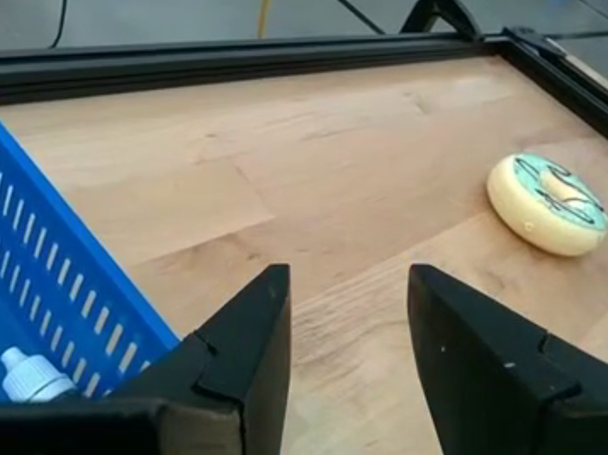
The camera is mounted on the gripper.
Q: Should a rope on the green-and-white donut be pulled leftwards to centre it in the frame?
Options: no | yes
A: yes
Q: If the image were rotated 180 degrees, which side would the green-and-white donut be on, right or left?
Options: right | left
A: left
